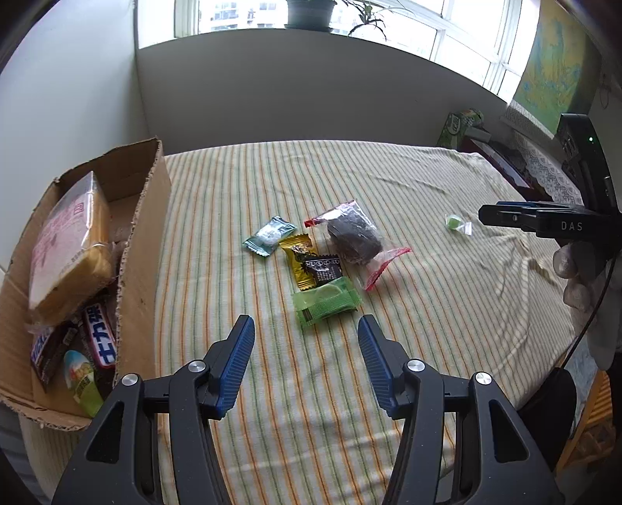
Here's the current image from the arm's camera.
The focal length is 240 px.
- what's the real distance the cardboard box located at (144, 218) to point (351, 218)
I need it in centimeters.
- They're about 15.4 centimeters apart.
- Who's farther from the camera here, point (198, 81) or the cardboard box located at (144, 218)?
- Point (198, 81) is deeper.
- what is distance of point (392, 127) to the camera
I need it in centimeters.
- Approximately 74.3 centimeters.
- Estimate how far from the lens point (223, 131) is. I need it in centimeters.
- 62.5 centimeters or so.
